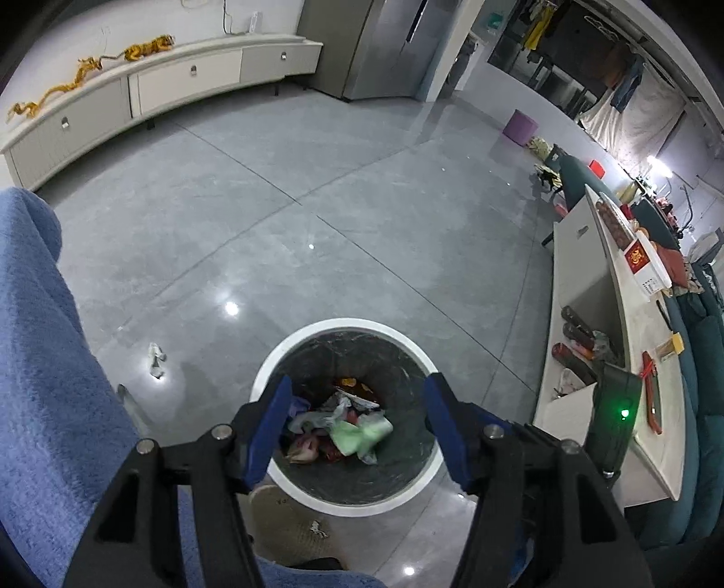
How far away does the point at column 402, row 112 sit from the point where this was shot?
Answer: 1655 mm, roughly.
How far away from the viewer does the point at column 301, row 114 sit?
Answer: Roughly 1220 mm.
What's the difference between how far the point at column 567, row 291 is and how far the point at column 206, row 486 is from the camera?
Answer: Estimated 702 mm.
Judging from the image, how far is the point at column 402, row 112 from the point at column 567, row 291?
Answer: About 1669 mm apart.
Quick one: the point at column 577, row 183 nearer the lens than the point at column 179, row 355?
Answer: No.
